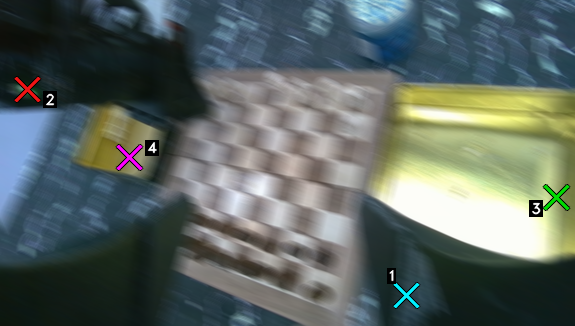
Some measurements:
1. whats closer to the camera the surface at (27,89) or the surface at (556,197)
surface at (27,89)
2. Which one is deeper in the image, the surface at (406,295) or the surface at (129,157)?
surface at (129,157)
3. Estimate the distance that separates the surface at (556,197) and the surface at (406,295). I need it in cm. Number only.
26.6
